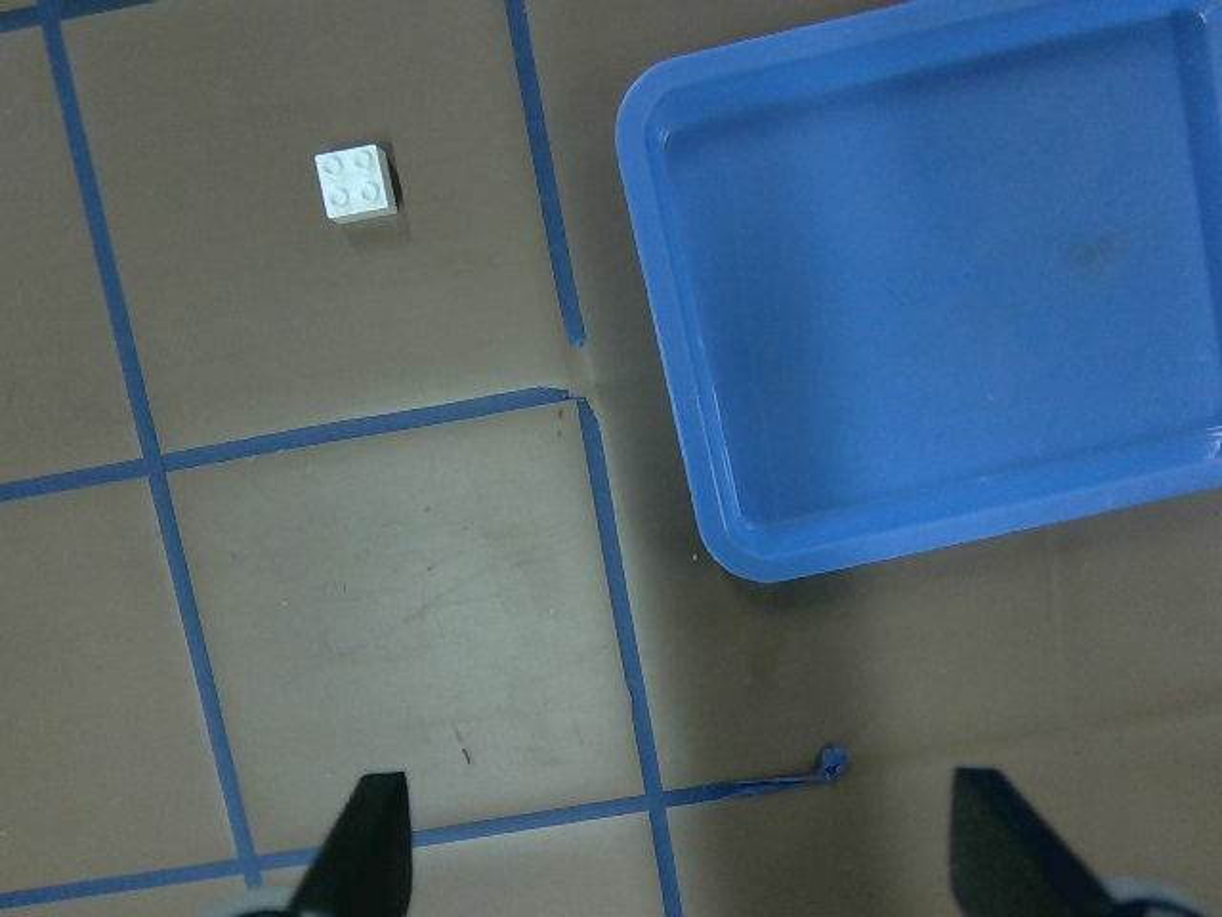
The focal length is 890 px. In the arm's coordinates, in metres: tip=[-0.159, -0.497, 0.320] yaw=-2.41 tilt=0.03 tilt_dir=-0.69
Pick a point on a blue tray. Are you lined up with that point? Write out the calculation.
Blue tray: at (927, 224)
Going straight down, the gripper lands at: (646, 516)
Gap right in the picture ≈ 0.150 m
Gap up in the picture ≈ 0.153 m
Picture right, in the arm's axes = (cos(yaw), sin(yaw)) = (cos(-2.41), sin(-2.41)) = (-0.744, -0.668)
Picture up, in the arm's axes = (-sin(yaw), cos(yaw)) = (0.668, -0.744)
Move = gap right × picture right + gap up × picture up = 0.150 × (-0.744, -0.668) + 0.153 × (0.668, -0.744) = (-0.009, -0.214) m
Target = tip + move = (-0.159, -0.497) + (-0.009, -0.214) = (-0.168, -0.711) m
Length of the move = √((-0.009)² + (-0.214)²) = 0.214 m
Lined up (within 0.02 m)? 0.214 ≥ 0.02, so no
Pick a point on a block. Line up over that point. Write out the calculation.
Block: at (354, 176)
Going straight down, the gripper lands at: (646, 516)
Gap right in the picture ≈ -0.144 m
Gap up in the picture ≈ 0.181 m
Picture right, in the arm's axes = (cos(yaw), sin(yaw)) = (cos(-2.41), sin(-2.41)) = (-0.744, -0.668)
Picture up, in the arm's axes = (-sin(yaw), cos(yaw)) = (0.668, -0.744)
Move = gap right × picture right + gap up × picture up = -0.144 × (-0.744, -0.668) + 0.181 × (0.668, -0.744) = (0.228, -0.038) m
Target = tip + move = (-0.159, -0.497) + (0.228, -0.038) = (0.069, -0.535) m
Length of the move = √(0.228² + (-0.038)²) = 0.231 m
Lined up before the move (within 0.02 m)? 0.231 ≥ 0.02, so no
